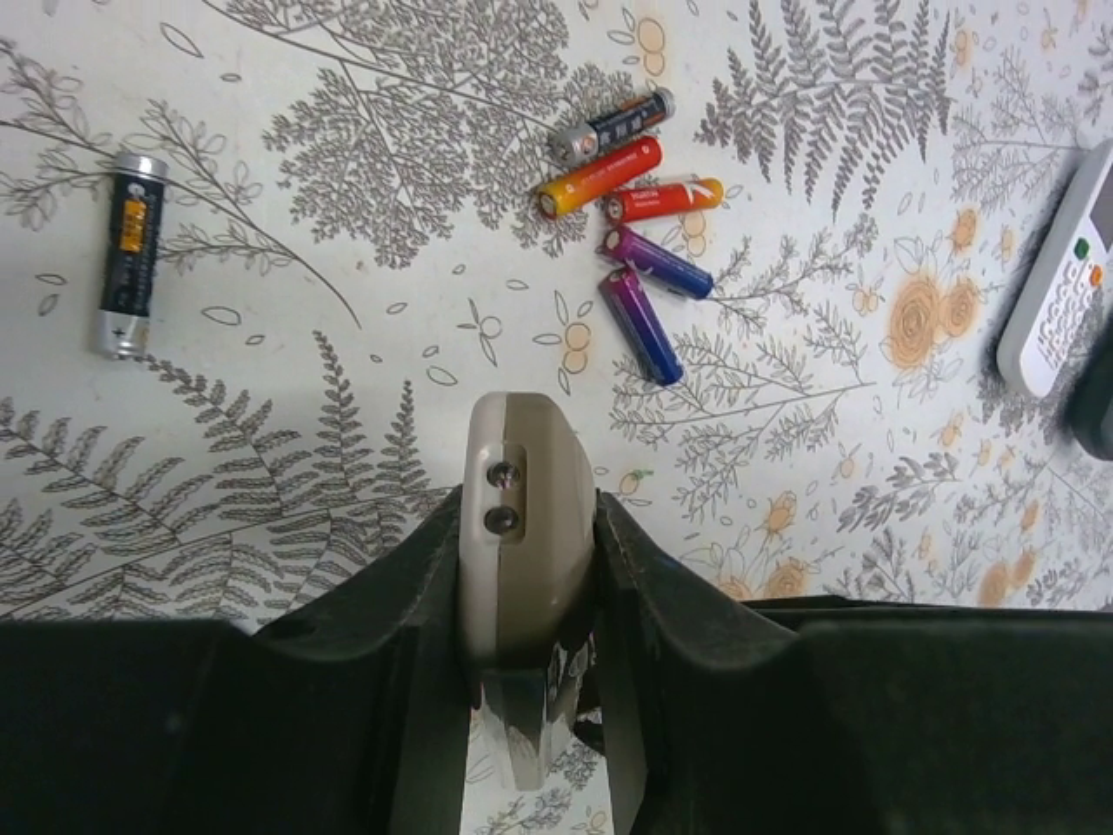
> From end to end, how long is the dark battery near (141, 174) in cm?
4.2
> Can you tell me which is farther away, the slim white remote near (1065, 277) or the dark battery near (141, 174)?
slim white remote
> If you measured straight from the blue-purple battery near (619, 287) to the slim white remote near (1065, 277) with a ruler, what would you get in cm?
28.9
